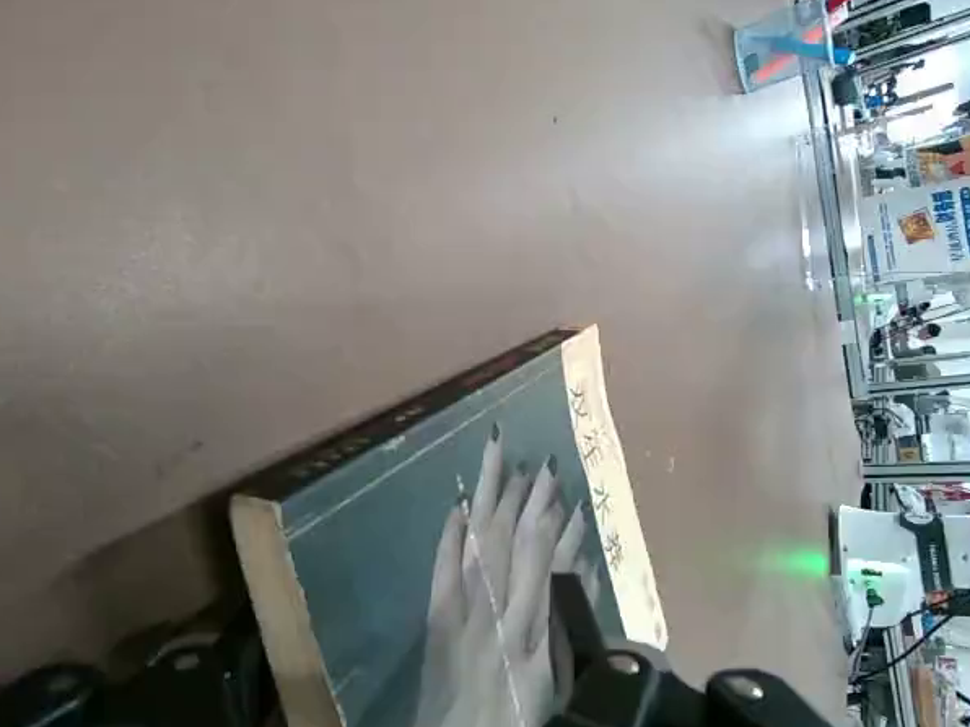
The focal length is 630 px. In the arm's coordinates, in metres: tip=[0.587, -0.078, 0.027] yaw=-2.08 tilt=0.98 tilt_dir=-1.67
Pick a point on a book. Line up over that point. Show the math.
Book: at (443, 596)
Where the gripper would land: (427, 595)
Gap right in the image ≈ 0.007 m
Gap up in the image ≈ -0.001 m
Image right, in the arm's axes = (cos(yaw), sin(yaw)) = (cos(-2.08), sin(-2.08)) = (-0.487, -0.873)
Image up, in the arm's axes = (-sin(yaw), cos(yaw)) = (0.873, -0.487)
Move = gap right * image right + gap up * image up = 0.007 * (-0.487, -0.873) + (-0.001) * (0.873, -0.487) = (-0.004, -0.006) m
Goal = tip + move = (0.587, -0.078) + (-0.004, -0.006) = (0.583, -0.084) m
Distance to move = sqrt((-0.004)^2 + (-0.006)^2) = 0.007 m
Already lined up (within 0.02 m)? 0.007 < 0.02, so yes
